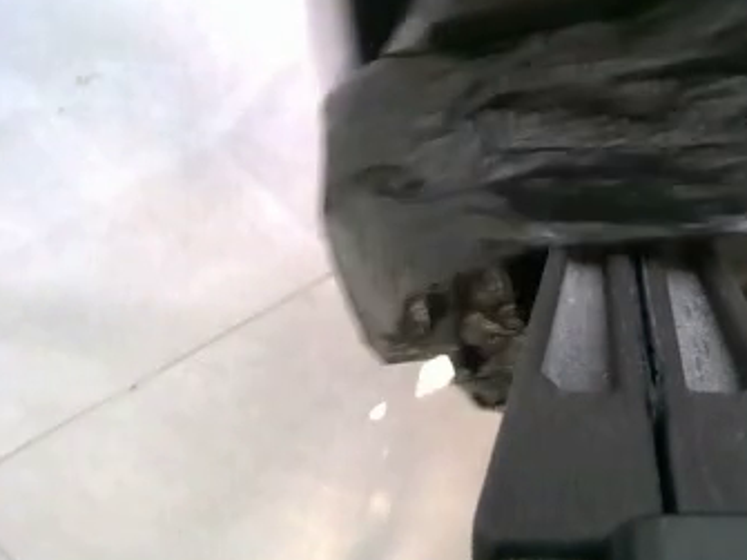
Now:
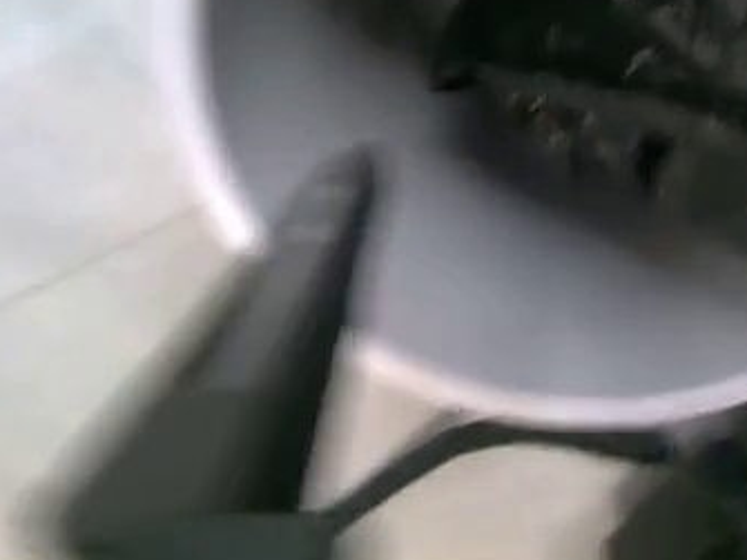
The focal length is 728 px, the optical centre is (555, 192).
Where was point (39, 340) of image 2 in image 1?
[129, 449]
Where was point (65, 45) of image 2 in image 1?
[191, 123]
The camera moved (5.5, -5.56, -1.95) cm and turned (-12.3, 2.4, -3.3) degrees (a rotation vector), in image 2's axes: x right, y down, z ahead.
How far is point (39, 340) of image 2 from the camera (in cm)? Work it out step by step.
Match in image 1: (129, 449)
Lens distortion: small
Without the rotation = (129, 449) rotated by (12.3, -2.4, 3.3) degrees = (99, 263)
Parallax in y = 263 - 340 = -77 px
Pixels from centre = 263 - 192 = 71 px
Depth = (focal length × move down - pixels from centre × move ahead) / parallax = (728 × (-5.56) - 71 × (-1.95)) / (-77) = (-4047.68 - (-138.45)) / (-77) = -3909.23 / (-77) = 50.8 cm
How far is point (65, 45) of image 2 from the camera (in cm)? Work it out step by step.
Match in image 1: (191, 123)
Lens distortion: small
Without the rotation = (191, 123) rotated by (12.3, -2.4, 3.3) degrees = (142, -68)
Parallax in y = -68 - 45 = -113 px
Pixels from centre = -68 - 192 = -260 px
Depth = (focal length × move down - pixels from centre × move ahead) / parallax = (728 × (-5.56) - (-260) × (-1.95)) / (-113) = (-4047.68 - 507) / (-113) = -4554.68 / (-113) = 40.3 cm
